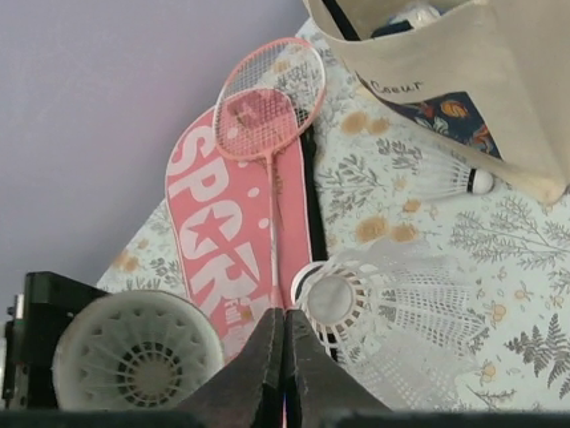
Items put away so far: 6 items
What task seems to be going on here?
picking up sports gear
Which of the point at (61, 200) and the shuttlecock at (389, 310) is the camera farther from?
point at (61, 200)
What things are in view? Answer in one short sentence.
There is a pink racket, a pink case with white lettering, white shuttlecocks and a beige cloth bag on a patterned cloth.
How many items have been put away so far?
6 items
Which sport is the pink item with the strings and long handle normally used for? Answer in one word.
badminton
